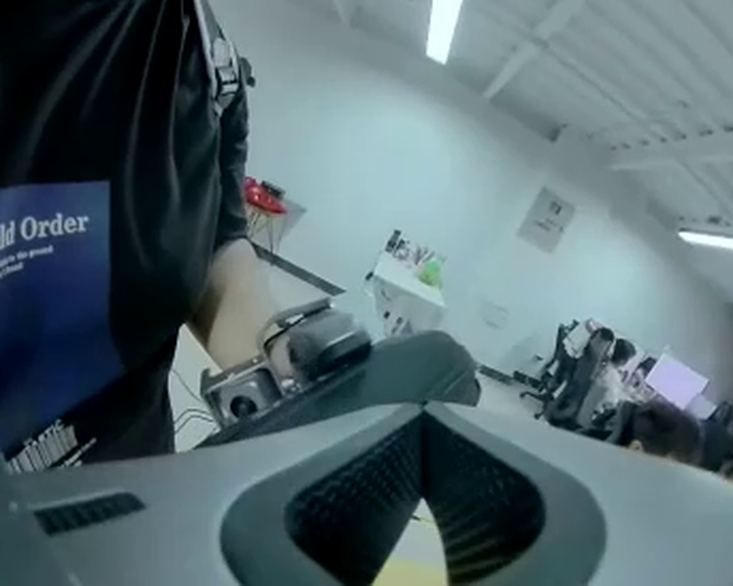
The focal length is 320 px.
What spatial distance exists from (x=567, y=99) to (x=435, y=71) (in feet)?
4.584

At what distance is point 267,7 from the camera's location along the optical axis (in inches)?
108.69

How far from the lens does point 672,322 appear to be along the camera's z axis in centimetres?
310.8

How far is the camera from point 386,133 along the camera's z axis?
10.000ft

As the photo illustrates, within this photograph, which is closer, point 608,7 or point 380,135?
point 608,7

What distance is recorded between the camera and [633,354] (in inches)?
83.65

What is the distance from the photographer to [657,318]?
3113 mm

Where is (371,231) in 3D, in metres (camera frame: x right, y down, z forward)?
(0.048, -0.643, 3.321)

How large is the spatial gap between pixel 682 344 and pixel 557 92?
12.597 feet

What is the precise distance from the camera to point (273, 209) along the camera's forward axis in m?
3.003

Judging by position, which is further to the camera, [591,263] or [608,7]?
[591,263]

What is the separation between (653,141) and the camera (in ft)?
6.386

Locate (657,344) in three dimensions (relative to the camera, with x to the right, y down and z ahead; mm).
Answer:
(3752, 805, 3206)

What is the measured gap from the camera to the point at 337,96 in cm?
299.8

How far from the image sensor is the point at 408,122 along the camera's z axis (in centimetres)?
299.8

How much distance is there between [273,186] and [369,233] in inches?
44.69

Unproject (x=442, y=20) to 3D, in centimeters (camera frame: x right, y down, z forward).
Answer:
(42.2, -172.6, 157.3)

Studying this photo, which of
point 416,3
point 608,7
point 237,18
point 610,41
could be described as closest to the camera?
point 608,7

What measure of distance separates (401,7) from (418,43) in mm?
532

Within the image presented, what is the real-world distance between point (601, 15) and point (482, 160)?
1.869m

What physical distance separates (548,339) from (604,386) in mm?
1354

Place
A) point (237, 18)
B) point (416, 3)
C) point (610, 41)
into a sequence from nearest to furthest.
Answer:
point (610, 41) < point (416, 3) < point (237, 18)

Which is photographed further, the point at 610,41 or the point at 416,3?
the point at 416,3
